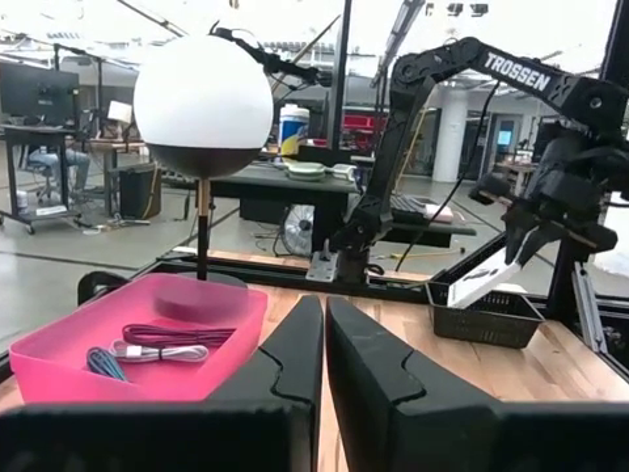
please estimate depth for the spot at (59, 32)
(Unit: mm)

4610 mm

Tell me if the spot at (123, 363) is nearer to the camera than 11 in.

No

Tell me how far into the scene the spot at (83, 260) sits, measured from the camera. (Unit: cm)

319.7 cm

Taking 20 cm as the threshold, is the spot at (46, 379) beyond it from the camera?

Yes

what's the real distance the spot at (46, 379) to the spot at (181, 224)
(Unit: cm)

403.3 cm

